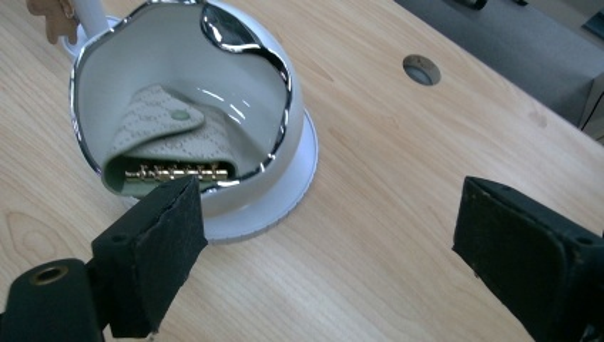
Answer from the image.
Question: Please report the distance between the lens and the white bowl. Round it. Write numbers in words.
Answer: twenty-one centimetres

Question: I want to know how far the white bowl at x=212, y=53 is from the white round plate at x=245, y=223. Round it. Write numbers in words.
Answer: twelve centimetres

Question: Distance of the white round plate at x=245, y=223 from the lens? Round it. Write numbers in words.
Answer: twenty-three centimetres

